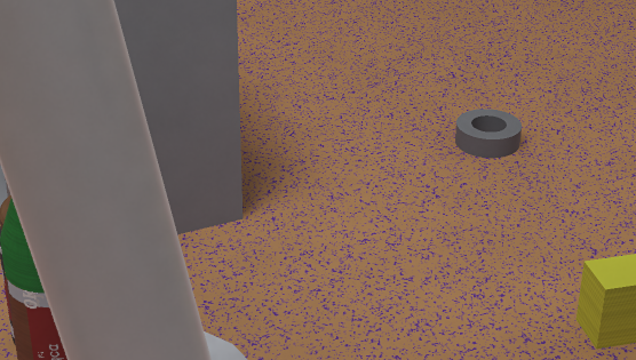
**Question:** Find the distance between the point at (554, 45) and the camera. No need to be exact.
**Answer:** The scene depth at the point at (554, 45) is 134 centimetres.

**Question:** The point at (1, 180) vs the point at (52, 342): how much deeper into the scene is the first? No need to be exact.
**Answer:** The difference in camera distance, the point at (1, 180) minus the point at (52, 342), is 29 centimetres.

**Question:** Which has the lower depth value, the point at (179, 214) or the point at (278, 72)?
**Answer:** Looking at the point at (179, 214) and the point at (278, 72), the camera sits closer to the point at (179, 214).

